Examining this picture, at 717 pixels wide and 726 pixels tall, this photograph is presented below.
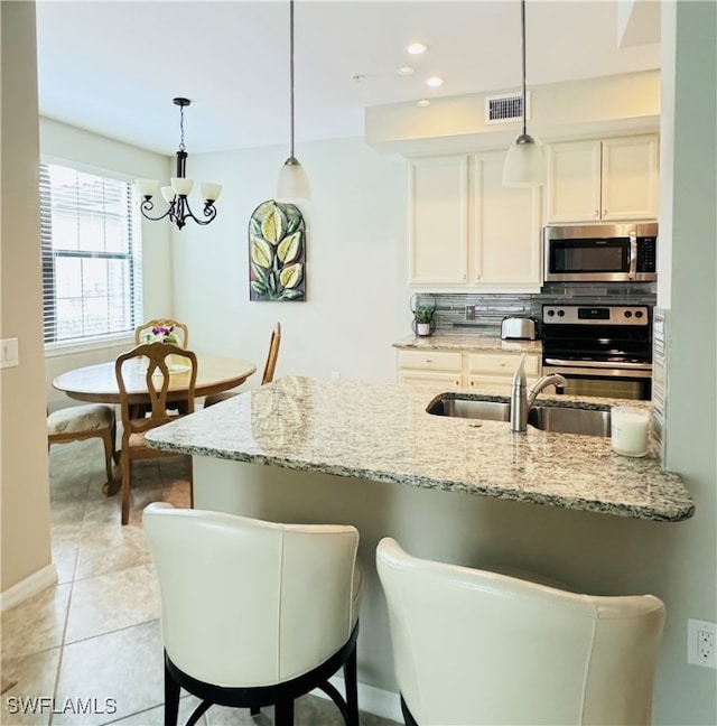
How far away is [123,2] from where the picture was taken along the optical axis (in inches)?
103

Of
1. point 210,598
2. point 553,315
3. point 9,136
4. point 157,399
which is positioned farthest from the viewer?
point 553,315

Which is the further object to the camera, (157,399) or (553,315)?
(553,315)

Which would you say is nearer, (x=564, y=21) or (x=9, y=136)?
(x=9, y=136)

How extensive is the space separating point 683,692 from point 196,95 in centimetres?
416

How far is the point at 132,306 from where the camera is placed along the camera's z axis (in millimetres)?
5480

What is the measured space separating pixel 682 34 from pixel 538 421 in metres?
1.31

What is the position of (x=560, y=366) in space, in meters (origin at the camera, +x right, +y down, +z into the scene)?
(1.42, 0.03, 3.84)

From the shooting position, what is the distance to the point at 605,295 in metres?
4.26

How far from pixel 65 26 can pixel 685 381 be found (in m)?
3.32

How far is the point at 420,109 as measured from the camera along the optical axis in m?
3.90

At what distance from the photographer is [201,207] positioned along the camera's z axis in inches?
226

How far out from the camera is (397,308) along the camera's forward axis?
4938 mm

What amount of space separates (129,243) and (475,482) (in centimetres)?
500

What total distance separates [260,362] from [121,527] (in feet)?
8.76

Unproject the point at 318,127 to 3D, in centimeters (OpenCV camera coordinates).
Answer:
(-34, -199, 461)

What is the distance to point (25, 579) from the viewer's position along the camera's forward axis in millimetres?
2428

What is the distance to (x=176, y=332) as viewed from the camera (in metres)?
5.18

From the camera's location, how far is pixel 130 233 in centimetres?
539

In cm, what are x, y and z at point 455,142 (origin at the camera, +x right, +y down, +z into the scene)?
(70, -159, 395)

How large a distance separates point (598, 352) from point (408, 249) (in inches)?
63.3

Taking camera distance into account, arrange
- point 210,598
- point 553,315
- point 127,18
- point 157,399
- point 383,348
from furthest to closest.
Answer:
point 383,348 → point 553,315 → point 157,399 → point 127,18 → point 210,598

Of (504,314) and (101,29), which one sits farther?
(504,314)
